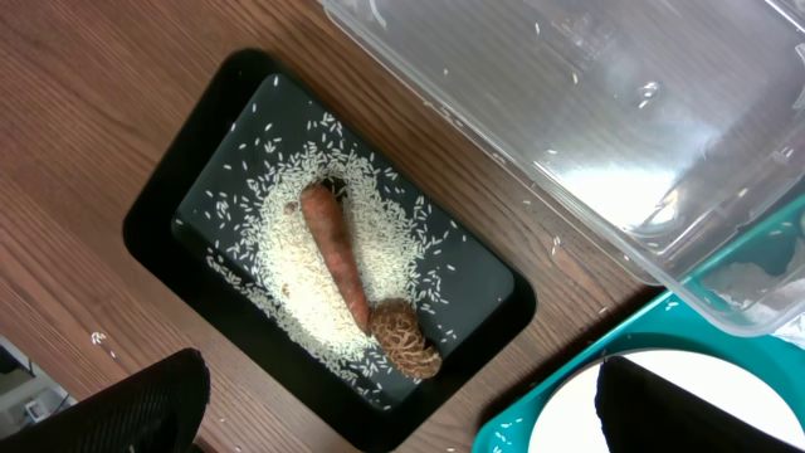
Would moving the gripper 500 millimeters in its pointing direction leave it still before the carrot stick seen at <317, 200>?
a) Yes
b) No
b)
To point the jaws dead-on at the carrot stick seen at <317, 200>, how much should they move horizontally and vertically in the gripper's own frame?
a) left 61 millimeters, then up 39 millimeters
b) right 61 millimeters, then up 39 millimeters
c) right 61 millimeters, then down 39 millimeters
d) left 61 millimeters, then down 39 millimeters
d)
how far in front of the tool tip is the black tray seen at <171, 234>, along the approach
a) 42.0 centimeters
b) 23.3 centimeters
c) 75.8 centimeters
b)
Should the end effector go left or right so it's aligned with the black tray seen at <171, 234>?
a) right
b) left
b)
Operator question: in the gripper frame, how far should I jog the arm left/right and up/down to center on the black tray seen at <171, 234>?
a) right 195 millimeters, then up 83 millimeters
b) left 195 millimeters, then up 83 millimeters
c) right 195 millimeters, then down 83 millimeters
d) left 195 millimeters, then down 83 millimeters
d)
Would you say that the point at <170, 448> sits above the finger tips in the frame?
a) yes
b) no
b)
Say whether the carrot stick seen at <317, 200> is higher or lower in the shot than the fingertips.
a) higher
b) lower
a)
